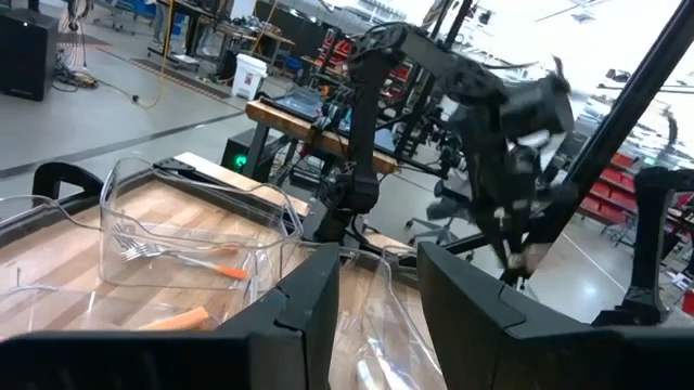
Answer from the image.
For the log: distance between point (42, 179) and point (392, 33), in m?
0.609 metres.
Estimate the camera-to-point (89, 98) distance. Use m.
3.225 metres.
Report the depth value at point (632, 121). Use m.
0.556 metres.
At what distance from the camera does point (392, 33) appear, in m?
0.604 metres.
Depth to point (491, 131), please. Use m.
0.451 metres.
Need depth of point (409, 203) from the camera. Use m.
3.772 metres.
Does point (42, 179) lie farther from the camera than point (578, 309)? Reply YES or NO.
NO.
